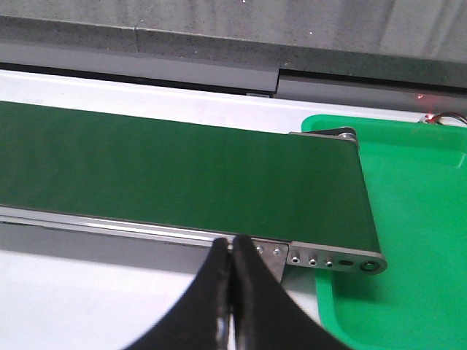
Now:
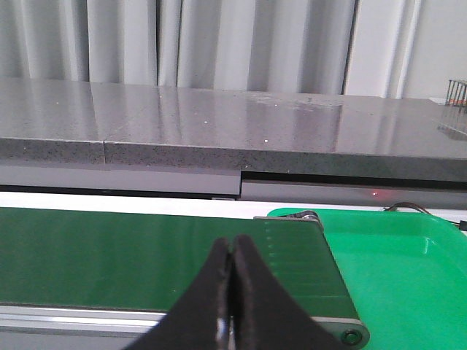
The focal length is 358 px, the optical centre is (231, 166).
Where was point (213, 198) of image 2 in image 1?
[247, 94]
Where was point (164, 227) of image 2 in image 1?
[200, 139]
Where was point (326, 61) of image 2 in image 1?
out of view
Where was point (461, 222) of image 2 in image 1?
out of view
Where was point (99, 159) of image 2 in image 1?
[131, 46]
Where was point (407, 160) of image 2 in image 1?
[466, 67]
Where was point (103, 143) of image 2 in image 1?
[134, 29]
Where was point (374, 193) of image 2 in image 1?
[419, 97]
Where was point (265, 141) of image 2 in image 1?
[310, 33]
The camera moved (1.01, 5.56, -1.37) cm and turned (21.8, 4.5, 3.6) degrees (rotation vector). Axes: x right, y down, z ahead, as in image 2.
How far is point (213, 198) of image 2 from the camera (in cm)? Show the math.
Same point in image 1: (247, 94)
Lens distortion: small
Corrected for the turn = (247, 94) rotated by (-21.8, -4.5, -3.6) degrees = (218, 232)
Parallax in y = 232 - 198 = 34 px
Pixels from centre = 232 - 166 = 66 px
Depth = (focal length * move down - pixels from centre * move ahead) / parallax = (358 * 5.56 - 66 * (-1.37)) / 34 = (1990.48 - (-90.42)) / 34 = 2080.9 / 34 = 61.2 cm
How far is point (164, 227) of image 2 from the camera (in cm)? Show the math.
Same point in image 1: (200, 139)
Lens distortion: small
Corrected for the turn = (200, 139) rotated by (-21.8, -4.5, -3.6) degrees = (172, 282)
Parallax in y = 282 - 227 = 55 px
Pixels from centre = 282 - 166 = 116 px
Depth = (focal length * move down - pixels from centre * move ahead) / parallax = (358 * 5.56 - 116 * (-1.37)) / 55 = (1990.48 - (-158.92)) / 55 = 2149.4 / 55 = 39.1 cm
